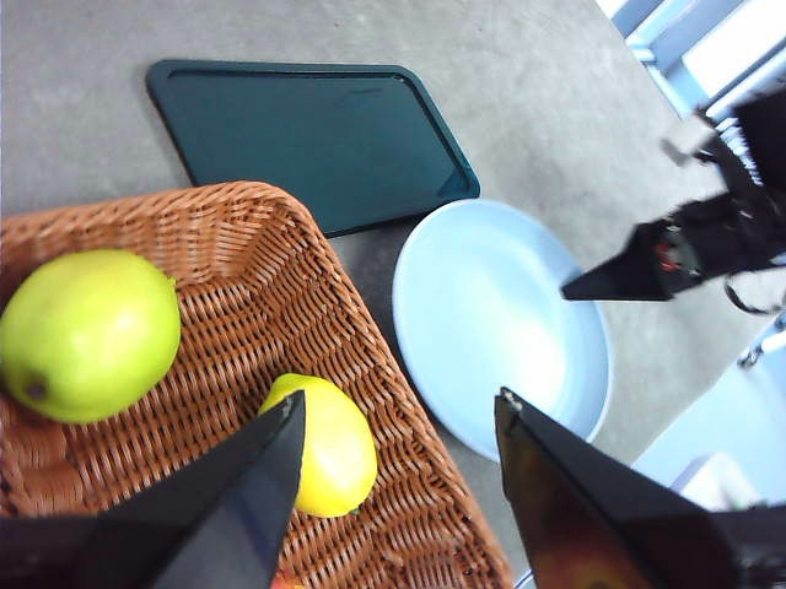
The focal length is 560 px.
If the image is cropped to the columns between its left edge and the lemon's center, is the green apple's center inside the crop?
=> Yes
If the lemon were pushed straight away from the green apple, which way would it move from the camera's view, left or right?
=> Right
